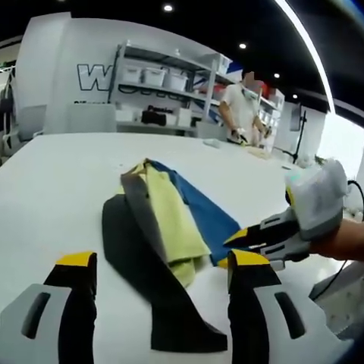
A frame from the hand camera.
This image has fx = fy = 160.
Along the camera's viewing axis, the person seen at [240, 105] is 146.8 centimetres out.
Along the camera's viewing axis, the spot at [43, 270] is 13.1 centimetres out.
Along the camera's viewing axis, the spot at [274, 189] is 60.8 centimetres out.
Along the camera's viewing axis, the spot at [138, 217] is 24.8 centimetres out.
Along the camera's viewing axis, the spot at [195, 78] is 271.6 centimetres out.
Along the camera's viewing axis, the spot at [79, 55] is 150.0 centimetres out.
